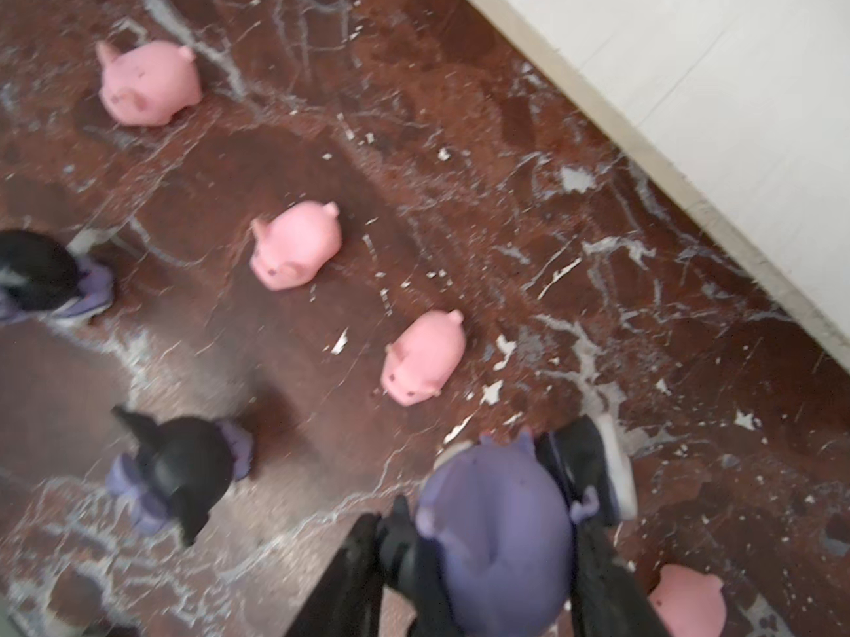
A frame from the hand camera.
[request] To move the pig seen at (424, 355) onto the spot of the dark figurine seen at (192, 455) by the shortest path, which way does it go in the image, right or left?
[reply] left
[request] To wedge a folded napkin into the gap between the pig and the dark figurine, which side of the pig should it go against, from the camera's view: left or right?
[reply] left
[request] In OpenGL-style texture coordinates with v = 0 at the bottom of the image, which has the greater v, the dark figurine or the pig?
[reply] the pig
